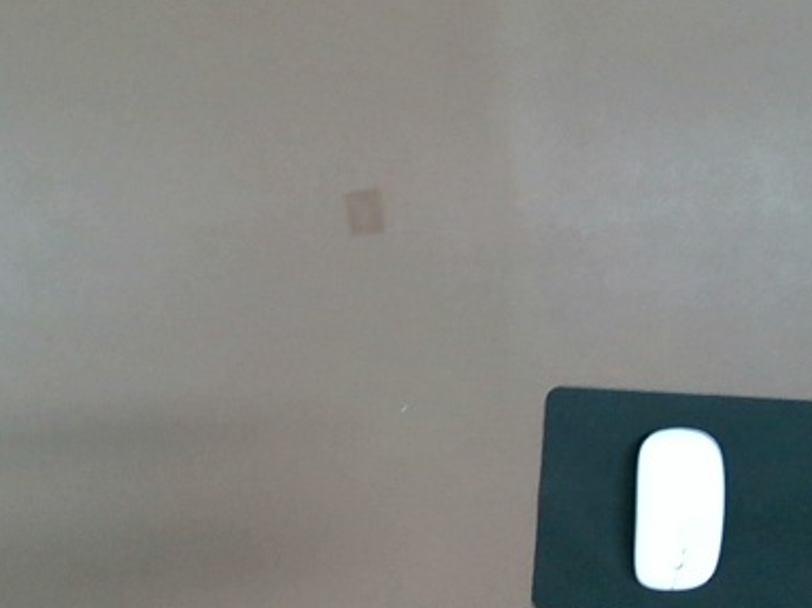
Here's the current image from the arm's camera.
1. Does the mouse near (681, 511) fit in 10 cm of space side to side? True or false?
true
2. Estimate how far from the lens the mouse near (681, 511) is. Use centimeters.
It's 55.5 cm away.
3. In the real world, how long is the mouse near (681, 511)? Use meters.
Approximately 0.112 m.
